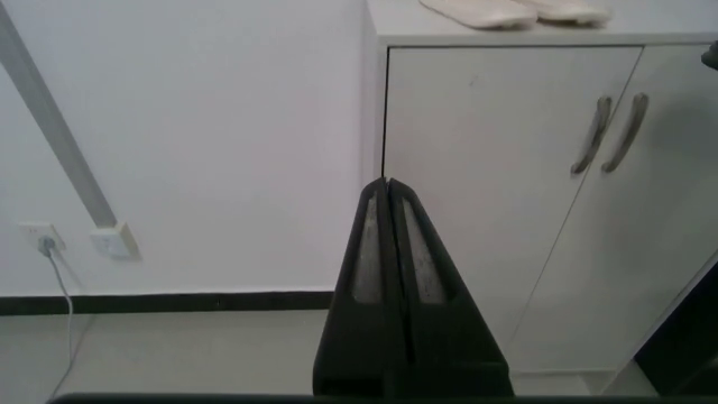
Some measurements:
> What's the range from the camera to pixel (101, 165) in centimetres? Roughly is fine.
~61 cm
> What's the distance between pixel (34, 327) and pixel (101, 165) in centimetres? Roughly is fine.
~47 cm
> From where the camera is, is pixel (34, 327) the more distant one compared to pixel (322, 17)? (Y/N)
Y
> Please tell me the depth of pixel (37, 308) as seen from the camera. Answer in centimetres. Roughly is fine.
~79 cm
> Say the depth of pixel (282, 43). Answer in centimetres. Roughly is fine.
~52 cm
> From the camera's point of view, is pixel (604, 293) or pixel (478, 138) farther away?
pixel (604, 293)
